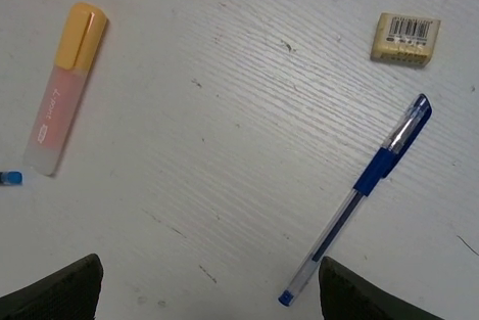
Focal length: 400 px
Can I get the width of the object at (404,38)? ~3.2 centimetres
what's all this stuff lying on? a scuffed, whitish flat surface
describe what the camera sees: A clear pen with a blue cap, an orange and pink highlighter, a small yellowish block with a barcode and a blue tip at the left edge lie on a pale, marked surface, with two dark gripper fingers at the bottom.
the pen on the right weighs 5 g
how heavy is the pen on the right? 5 g
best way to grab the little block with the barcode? pinch gently across its sides
